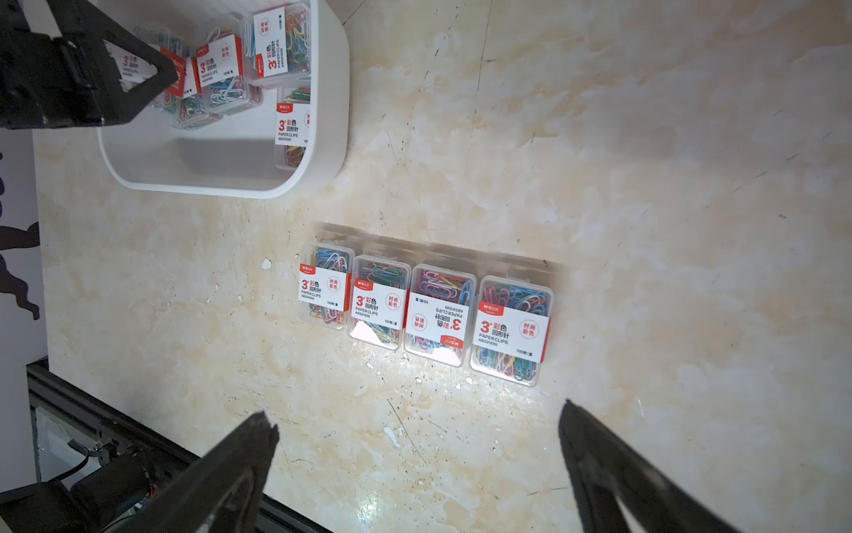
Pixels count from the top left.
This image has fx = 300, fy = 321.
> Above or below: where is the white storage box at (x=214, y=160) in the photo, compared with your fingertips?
In the photo, the white storage box at (x=214, y=160) is above the fingertips.
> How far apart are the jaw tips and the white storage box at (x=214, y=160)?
345 millimeters in a straight line.
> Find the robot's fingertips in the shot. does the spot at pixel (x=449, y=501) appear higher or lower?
The spot at pixel (x=449, y=501) is lower in the shot.
